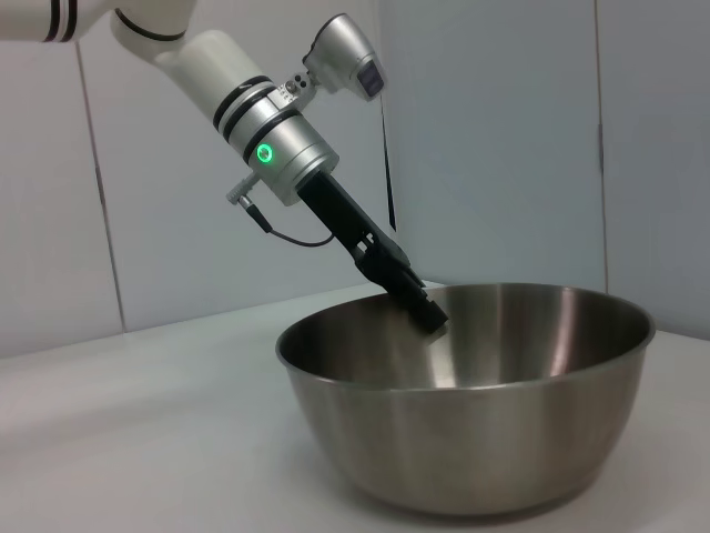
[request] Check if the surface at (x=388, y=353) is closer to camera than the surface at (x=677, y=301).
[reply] yes
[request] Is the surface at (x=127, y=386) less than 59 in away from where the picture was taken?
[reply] yes
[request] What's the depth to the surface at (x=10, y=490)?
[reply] 20.0 in
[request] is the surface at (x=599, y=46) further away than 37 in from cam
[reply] no
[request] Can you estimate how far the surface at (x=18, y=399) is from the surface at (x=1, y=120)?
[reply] 13.3 in
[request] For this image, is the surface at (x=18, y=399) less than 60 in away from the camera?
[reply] yes
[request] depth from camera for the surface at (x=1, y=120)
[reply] 31.9 in
